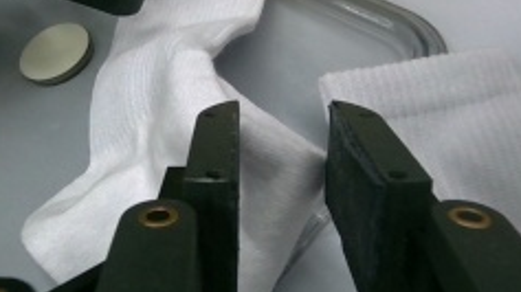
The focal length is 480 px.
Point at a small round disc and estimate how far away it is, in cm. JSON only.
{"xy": [58, 49], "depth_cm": 22.5}
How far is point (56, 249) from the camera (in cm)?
14.3
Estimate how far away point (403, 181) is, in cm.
7.2
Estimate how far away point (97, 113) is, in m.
0.183
